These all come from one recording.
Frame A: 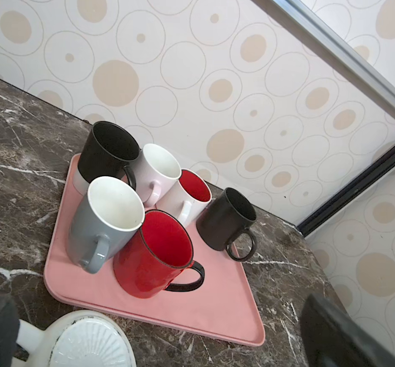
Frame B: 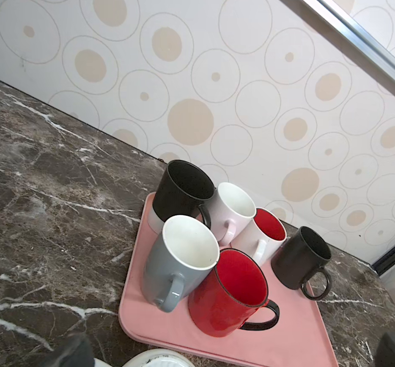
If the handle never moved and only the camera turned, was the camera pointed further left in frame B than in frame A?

Yes

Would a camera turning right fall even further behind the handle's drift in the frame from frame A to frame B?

No

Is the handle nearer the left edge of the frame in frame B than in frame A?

No

